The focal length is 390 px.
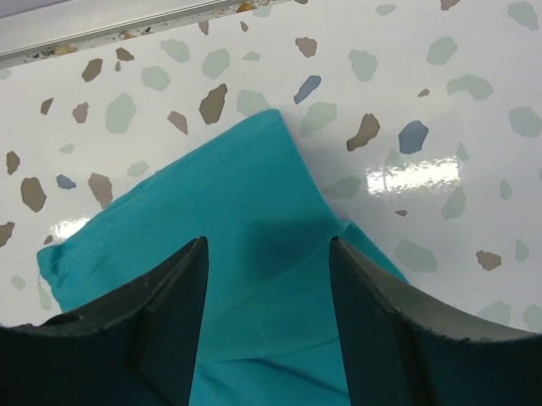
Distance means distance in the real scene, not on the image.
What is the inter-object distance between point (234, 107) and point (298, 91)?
0.032 m

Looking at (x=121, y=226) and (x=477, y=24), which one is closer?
(x=477, y=24)

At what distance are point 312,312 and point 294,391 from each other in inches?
1.60

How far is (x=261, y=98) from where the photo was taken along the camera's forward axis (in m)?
0.189

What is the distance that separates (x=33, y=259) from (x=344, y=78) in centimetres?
18.9

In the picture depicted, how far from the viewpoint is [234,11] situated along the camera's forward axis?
194 millimetres

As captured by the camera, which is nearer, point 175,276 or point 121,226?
point 175,276

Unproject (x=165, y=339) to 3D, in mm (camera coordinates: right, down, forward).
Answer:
(-25, 32, 91)

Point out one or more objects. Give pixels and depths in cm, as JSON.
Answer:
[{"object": "metal rail", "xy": [143, 5], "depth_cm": 19.6}, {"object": "teal sleeve", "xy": [194, 204], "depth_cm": 19.2}]

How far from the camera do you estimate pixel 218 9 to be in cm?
19.3

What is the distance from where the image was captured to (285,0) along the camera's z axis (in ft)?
0.616

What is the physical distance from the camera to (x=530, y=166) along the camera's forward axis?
0.568 ft

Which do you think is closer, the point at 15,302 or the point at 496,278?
the point at 496,278

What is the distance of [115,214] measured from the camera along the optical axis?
0.200m

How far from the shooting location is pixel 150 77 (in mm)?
196

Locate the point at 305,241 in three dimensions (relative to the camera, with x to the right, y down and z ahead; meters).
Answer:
(0.016, 0.018, 0.184)

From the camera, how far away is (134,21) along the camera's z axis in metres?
0.197

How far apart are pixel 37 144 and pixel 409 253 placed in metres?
0.199
